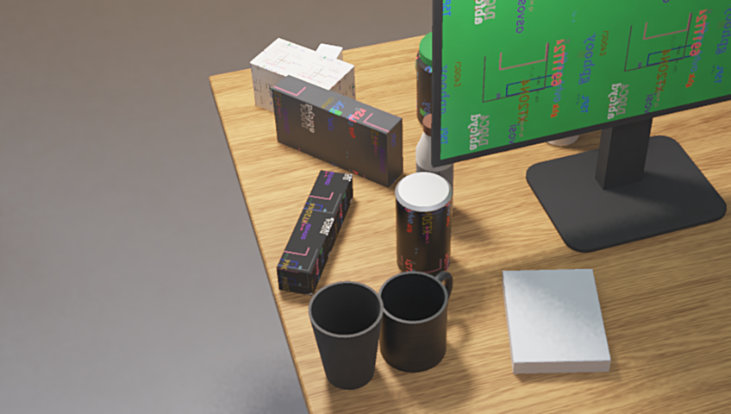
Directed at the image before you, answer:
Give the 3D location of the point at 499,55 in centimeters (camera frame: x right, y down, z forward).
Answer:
(14.8, -16.7, 126.4)

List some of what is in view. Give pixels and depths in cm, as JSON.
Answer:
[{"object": "box", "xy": [315, 233], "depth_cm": 139.5}, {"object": "mug", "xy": [415, 304], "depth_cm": 131.5}]

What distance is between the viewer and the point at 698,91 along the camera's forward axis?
1.40 meters

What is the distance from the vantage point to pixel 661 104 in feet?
4.56

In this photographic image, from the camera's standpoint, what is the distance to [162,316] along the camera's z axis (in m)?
2.44

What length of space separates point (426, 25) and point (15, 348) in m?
1.45

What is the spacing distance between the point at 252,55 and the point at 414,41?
4.711ft

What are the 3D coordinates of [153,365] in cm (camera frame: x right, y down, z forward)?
(-43.3, 32.4, 234.7)

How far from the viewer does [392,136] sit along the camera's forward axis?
4.797 ft

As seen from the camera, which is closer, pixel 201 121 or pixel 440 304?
pixel 440 304

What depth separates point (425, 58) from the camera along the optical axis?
4.967 feet

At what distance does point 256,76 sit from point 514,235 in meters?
0.44

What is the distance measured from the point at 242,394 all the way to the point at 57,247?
62.3cm

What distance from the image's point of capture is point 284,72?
1575mm

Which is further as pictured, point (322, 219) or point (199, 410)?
point (199, 410)

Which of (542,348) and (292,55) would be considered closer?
(542,348)

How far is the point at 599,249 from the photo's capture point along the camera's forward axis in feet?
4.62

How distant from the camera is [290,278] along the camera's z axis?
1361 millimetres
